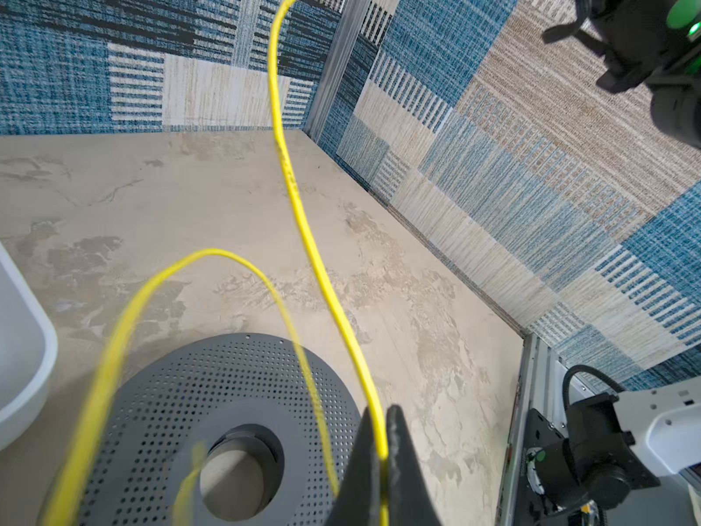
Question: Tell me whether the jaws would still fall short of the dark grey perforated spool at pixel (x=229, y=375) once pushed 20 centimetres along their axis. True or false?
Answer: False

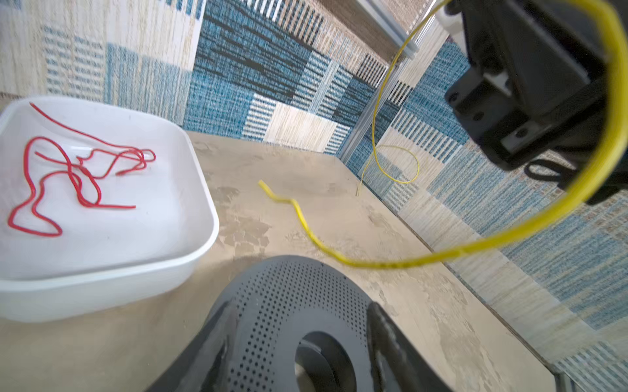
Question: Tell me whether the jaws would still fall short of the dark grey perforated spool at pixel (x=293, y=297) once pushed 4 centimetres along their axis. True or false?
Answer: True

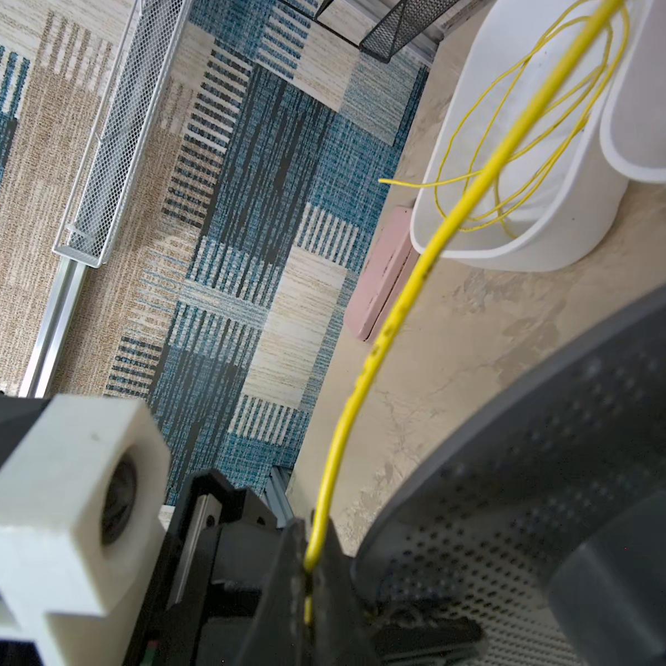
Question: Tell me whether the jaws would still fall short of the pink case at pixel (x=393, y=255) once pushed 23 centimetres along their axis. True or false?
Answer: True

